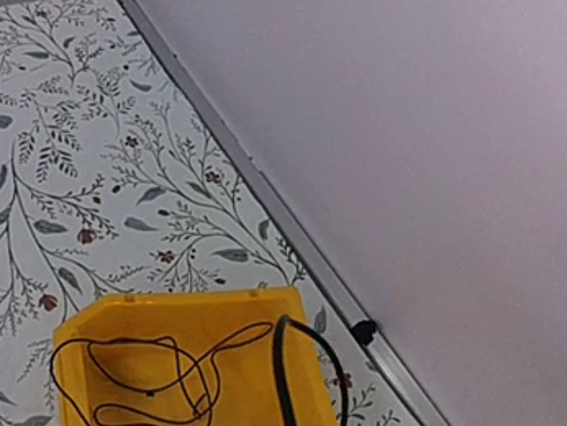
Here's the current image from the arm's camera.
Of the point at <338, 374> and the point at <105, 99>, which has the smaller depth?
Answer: point at <338, 374>
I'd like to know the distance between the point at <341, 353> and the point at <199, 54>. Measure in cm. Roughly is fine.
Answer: 39
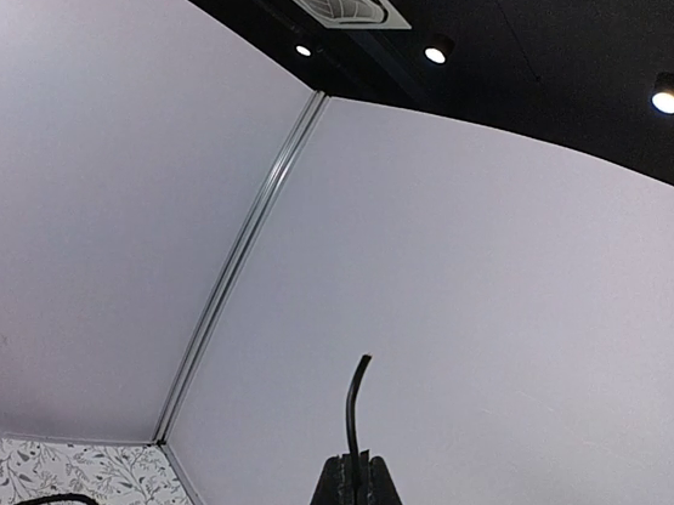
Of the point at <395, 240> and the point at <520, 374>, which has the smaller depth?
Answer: point at <520, 374>
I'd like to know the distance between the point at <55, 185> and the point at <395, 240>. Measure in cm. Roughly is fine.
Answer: 61
